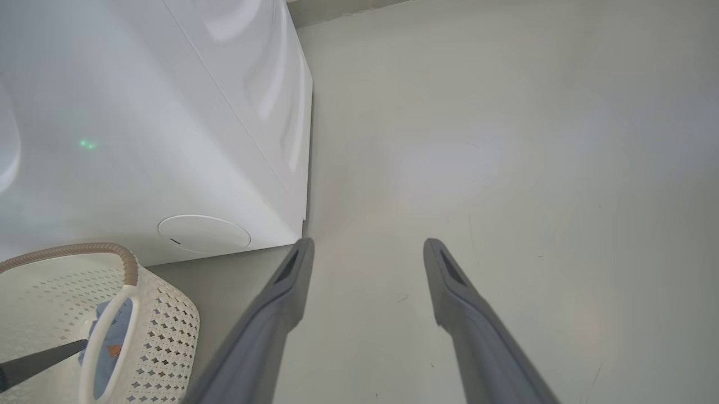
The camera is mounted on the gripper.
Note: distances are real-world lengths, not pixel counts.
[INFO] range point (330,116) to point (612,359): 21.7 inches
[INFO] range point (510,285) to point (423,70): 19.0 inches
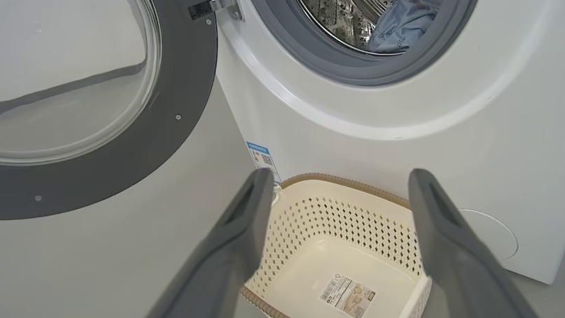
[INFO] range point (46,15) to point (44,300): 22.3 inches
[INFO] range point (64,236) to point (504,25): 37.5 inches
